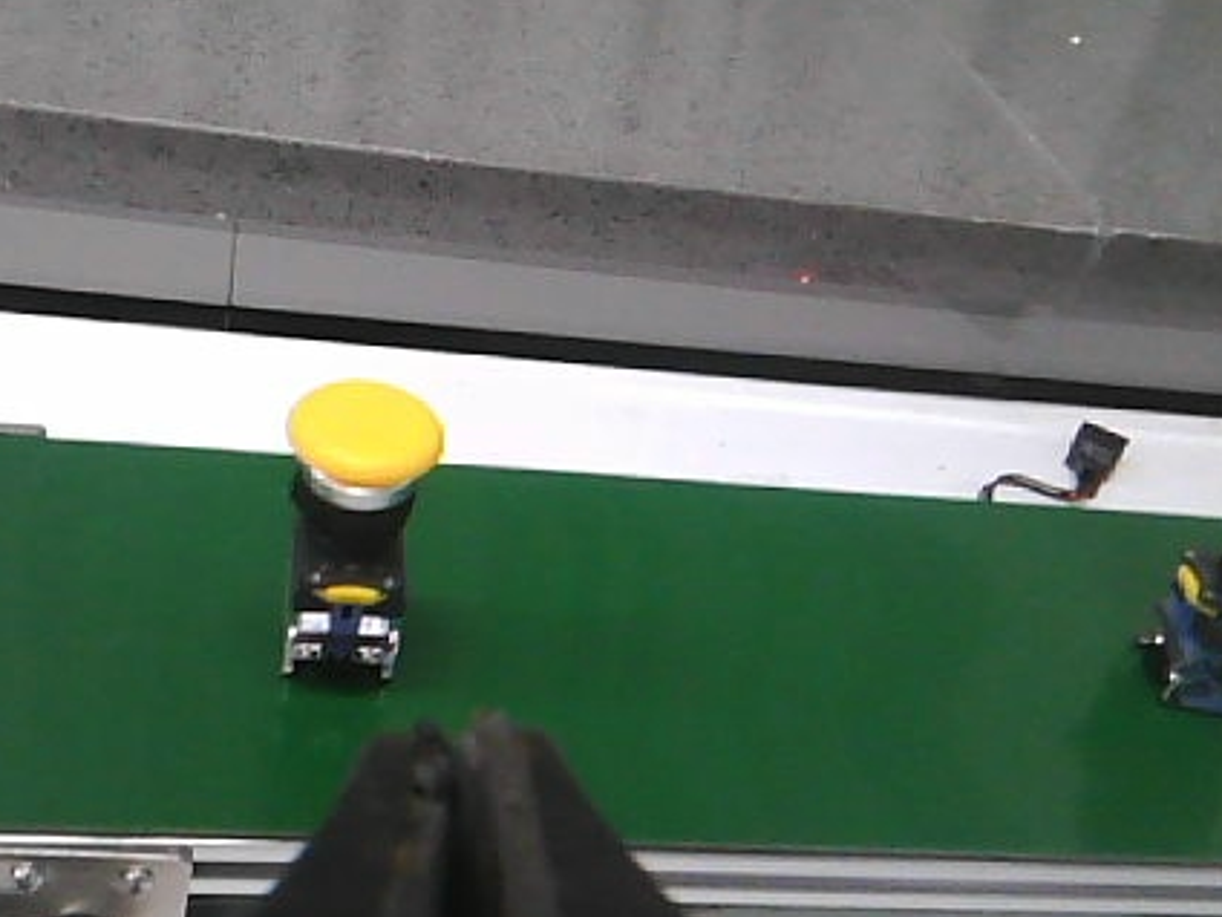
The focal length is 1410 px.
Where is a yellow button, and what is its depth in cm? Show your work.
Pixel: (373, 433)
Endpoints: (288, 429), (441, 439)
Span in pixels = √((441 − 288)² + (439 − 429)²) = 153 px
True span ≈ 3.7 cm
Depth = focal length × true span ÷ span in pixels = 1410 × 3.7 ÷ 153 = 34.1 cm
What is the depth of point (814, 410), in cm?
64.5
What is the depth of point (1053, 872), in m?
0.37
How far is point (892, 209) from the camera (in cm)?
60.4
